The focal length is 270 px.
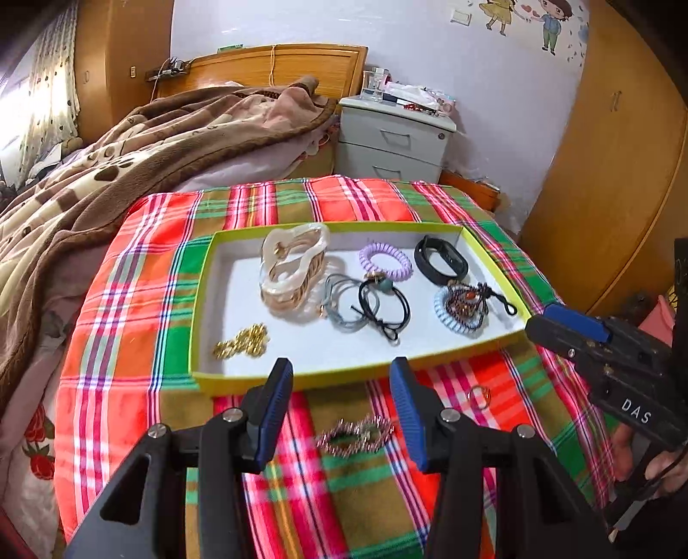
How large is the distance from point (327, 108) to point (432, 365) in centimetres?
90.2

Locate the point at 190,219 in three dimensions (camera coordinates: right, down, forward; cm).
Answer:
(-18.8, -9.6, 28.4)

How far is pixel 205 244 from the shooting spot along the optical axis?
0.854 ft

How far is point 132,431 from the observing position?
0.410 ft

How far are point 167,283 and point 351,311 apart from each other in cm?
17.9

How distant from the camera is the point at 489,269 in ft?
0.820

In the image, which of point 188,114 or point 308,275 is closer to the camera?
point 308,275

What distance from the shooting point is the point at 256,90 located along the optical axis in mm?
816

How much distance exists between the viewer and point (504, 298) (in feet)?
0.701

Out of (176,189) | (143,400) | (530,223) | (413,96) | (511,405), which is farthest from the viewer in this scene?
(530,223)

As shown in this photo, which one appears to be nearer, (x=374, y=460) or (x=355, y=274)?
(x=374, y=460)

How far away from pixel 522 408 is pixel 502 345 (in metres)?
0.062

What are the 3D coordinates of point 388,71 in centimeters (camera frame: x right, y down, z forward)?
(23.3, -108.8, 92.1)

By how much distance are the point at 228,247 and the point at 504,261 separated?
0.333 meters

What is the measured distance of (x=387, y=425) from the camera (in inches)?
6.39

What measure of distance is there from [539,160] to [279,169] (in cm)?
127.9

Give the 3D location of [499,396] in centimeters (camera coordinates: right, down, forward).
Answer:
(13.4, 8.5, 18.3)

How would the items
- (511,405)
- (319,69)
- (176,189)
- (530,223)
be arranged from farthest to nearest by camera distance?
(530,223) → (319,69) → (176,189) → (511,405)

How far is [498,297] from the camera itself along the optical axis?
218 millimetres

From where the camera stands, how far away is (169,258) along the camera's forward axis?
0.786ft

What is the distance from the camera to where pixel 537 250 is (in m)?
1.047

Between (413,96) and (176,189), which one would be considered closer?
(176,189)

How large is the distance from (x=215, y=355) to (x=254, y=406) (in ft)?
0.364
